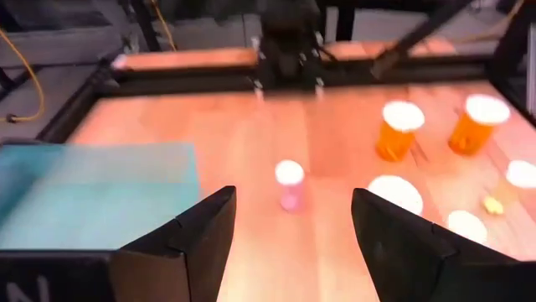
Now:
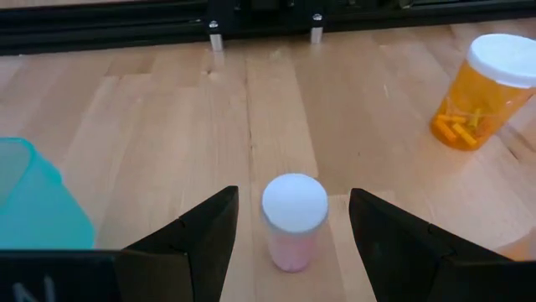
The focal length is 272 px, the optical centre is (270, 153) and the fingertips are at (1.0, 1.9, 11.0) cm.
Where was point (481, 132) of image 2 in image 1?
[400, 153]
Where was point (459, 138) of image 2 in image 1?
[388, 155]
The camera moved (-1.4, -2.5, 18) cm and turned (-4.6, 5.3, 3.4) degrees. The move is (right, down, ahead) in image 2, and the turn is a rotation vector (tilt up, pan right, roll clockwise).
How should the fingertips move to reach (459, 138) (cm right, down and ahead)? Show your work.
Same point in image 1: (388, 155)
Lens distortion: small
With the camera's turn undone = (388, 155) rotated by (4.6, -5.3, -3.4) degrees = (359, 127)
Shift in x = 359 - 459 = -100 px
Pixels from centre = 359 - 270 = 89 px
Depth = (focal length · move right - pixels from centre · move ahead) / shift = (272 · (-1.4) - 89 · 18) / (-100) = (-380.8 - 1602) / (-100) = -1982.8 / (-100) = 19.8 cm
Right of the camera = (x - centre x) · depth / focal length = (459 - 270) · 19.8 / 272 = 13.8 cm
Down from the camera = (y - centre y) · depth / focal length = (138 - 153) · 19.8 / 272 = -1.1 cm
From the fingertips = (right, down, depth) - fingertips = (13.8, -1.1, 19.8) - (1.0, 1.9, 11.0) = (12.8, -3.0, 8.8) cm
Would closing now pinch that exact spot? no
